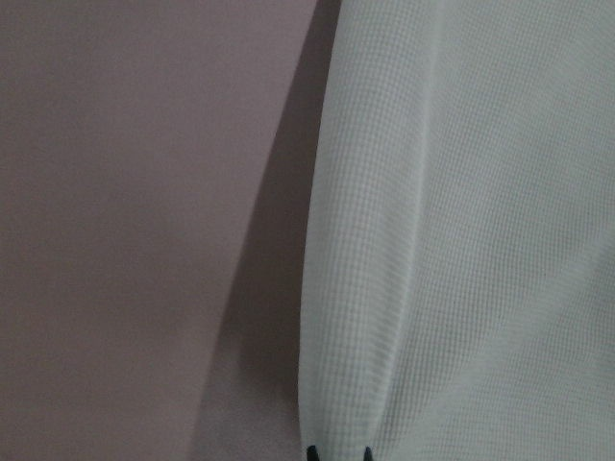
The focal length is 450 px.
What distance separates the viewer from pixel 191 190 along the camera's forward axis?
0.173m

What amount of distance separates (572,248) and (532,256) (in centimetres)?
2.4

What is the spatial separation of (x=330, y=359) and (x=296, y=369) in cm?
4.5

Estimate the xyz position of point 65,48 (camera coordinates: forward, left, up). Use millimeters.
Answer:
(163, 89, 68)

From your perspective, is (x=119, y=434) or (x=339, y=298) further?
(x=119, y=434)

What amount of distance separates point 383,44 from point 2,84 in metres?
0.137

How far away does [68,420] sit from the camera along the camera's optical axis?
6.25 inches

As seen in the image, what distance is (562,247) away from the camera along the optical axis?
20.7cm

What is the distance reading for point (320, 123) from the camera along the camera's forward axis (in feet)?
0.549

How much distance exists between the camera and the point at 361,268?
0.475 feet

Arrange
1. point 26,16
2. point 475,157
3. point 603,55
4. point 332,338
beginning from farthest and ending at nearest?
1. point 603,55
2. point 475,157
3. point 26,16
4. point 332,338

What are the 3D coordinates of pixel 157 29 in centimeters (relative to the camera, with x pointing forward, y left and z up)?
(17.2, 5.8, 7.9)

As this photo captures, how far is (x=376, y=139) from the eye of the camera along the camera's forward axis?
0.154 meters

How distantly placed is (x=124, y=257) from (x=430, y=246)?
0.118 meters

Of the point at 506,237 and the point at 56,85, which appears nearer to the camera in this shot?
the point at 56,85

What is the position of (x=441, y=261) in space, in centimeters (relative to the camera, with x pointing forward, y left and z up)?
(18.3, -5.5, -1.2)

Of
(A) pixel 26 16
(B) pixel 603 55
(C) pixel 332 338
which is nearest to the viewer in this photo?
(C) pixel 332 338

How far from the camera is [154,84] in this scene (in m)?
0.171

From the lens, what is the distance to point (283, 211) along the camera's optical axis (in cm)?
18.0

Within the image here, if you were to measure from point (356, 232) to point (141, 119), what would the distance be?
93mm

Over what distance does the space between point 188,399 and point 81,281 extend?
59mm

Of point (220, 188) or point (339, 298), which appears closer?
point (339, 298)

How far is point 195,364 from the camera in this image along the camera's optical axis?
171 millimetres
